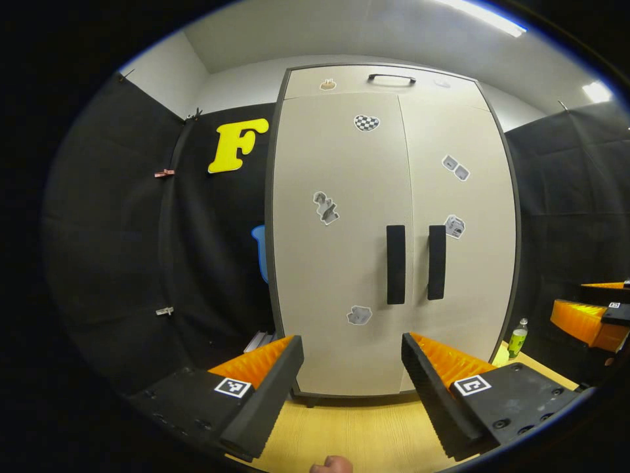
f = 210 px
Q1. How far apart are the spot at pixel [488, 213] and the spot at pixel [444, 104] in real space, point to point (inches)? Leave out the unit.
A1. 12.1

Q2. Need depth of the spot at pixel [266, 383] from the camera. Measure in inches. Leave out the unit.
A2. 3.0

Q3. Distance between the spot at pixel [492, 137] and the spot at pixel [311, 265] please
Measure in inches. Leave out the unit.
A3. 20.6

Q4. Quick sanity check: the spot at pixel [356, 96] more than 30 inches out from the camera?
A4. no

